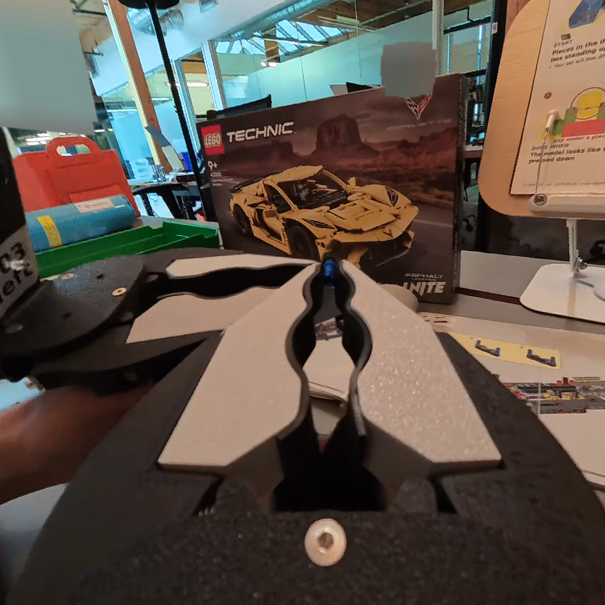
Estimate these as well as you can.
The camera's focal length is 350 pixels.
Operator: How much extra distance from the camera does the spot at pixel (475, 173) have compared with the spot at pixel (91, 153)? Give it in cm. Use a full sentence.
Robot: With the spot at pixel (91, 153) set to zero depth, the spot at pixel (475, 173) sits at 124.5 centimetres.
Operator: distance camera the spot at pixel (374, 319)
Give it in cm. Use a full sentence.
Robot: Measured from the camera, the spot at pixel (374, 319) is 9.9 centimetres away.
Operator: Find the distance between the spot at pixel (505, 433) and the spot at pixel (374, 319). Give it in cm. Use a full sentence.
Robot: The distance separating the spot at pixel (505, 433) and the spot at pixel (374, 319) is roughly 4.4 centimetres.
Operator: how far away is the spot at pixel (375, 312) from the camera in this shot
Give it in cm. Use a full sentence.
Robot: The depth of the spot at pixel (375, 312) is 10.2 centimetres.
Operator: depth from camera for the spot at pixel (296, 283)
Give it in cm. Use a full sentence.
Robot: The z-distance from the camera to the spot at pixel (296, 283) is 11.7 centimetres.
